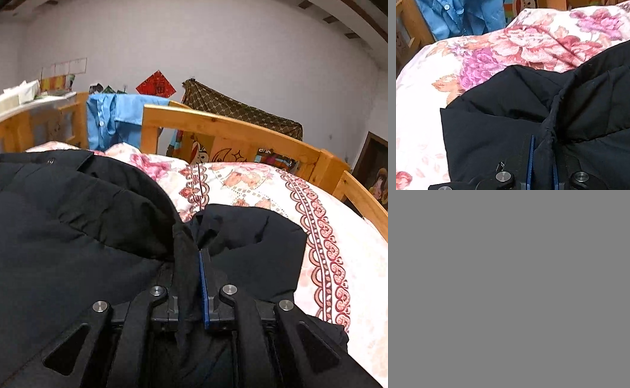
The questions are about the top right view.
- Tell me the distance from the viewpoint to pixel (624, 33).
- 29.2 cm
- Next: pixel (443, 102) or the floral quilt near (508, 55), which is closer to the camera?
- pixel (443, 102)
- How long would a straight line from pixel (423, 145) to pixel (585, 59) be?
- 26.6 cm
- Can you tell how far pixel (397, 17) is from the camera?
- 61.0 cm
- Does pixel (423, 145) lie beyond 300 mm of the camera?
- no
